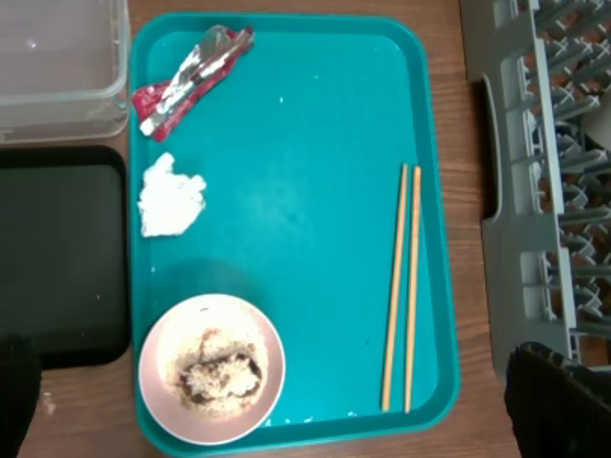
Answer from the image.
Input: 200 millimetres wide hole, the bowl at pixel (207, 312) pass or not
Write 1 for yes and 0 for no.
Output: 1
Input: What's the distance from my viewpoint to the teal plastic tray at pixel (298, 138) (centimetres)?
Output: 49.7 centimetres
